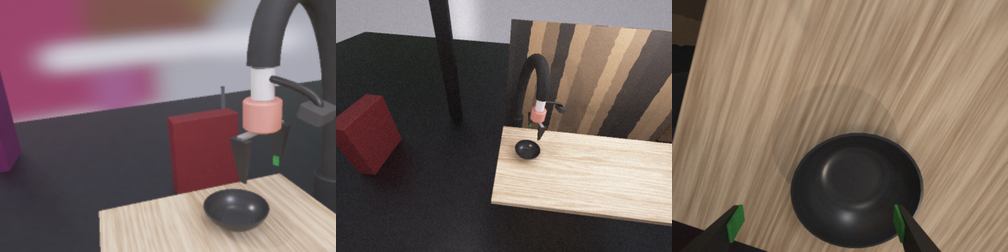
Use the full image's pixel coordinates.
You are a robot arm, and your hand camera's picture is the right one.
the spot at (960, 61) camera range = 26 cm
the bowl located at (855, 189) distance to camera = 30 cm
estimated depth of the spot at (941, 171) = 30 cm
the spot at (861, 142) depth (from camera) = 27 cm
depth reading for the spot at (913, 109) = 27 cm
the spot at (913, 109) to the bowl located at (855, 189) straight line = 12 cm
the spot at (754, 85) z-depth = 26 cm
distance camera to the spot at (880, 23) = 24 cm
